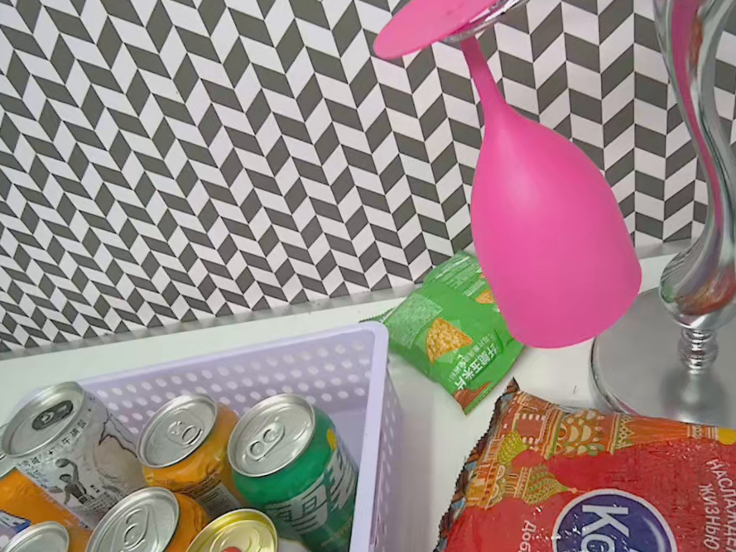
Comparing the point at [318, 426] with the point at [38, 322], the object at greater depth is the point at [38, 322].
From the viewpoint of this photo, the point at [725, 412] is 13.4 inches away.
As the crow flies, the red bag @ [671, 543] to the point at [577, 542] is 1.8 inches.
